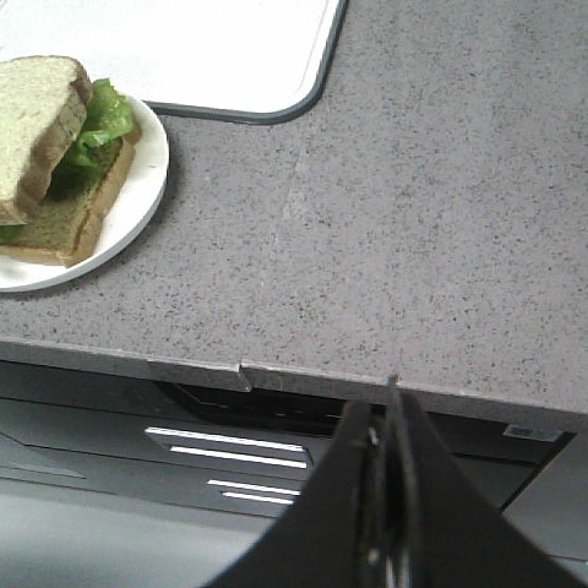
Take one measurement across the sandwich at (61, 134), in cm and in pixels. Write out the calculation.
Physical size ≈ 14.3 cm
Edge pixels: (61, 56), (61, 263)
Size in the image = 263 - 56 = 207 px
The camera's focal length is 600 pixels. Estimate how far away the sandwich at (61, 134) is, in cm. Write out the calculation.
Depth = focal length * physical size / size in the image = 600 * 14.3 / 207 = 41.4 cm
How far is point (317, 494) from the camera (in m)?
0.081
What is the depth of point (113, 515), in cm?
110.4
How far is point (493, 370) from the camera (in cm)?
36.3
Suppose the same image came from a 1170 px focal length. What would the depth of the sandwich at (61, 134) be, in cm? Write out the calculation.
Depth = focal length * physical size / size in the image = 1170 * 14.3 / 207 = 80.8 cm
